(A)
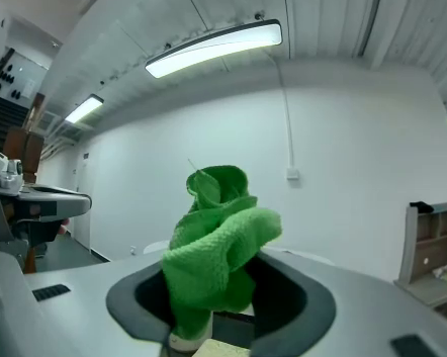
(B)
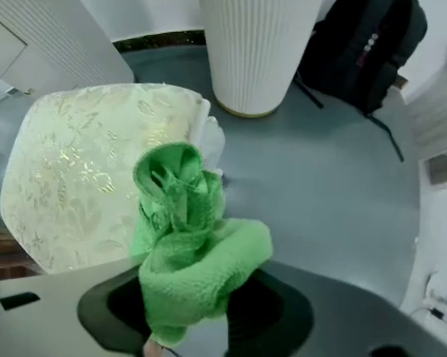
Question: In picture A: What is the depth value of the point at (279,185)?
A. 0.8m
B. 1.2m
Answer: B. 1.2m

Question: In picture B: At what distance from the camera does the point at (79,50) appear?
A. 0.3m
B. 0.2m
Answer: A. 0.3m

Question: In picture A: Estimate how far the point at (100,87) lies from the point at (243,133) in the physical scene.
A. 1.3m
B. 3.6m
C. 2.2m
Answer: C. 2.2m

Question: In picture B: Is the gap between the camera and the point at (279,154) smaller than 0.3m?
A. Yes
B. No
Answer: B. No

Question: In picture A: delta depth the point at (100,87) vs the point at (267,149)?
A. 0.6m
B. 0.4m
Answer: B. 0.4m

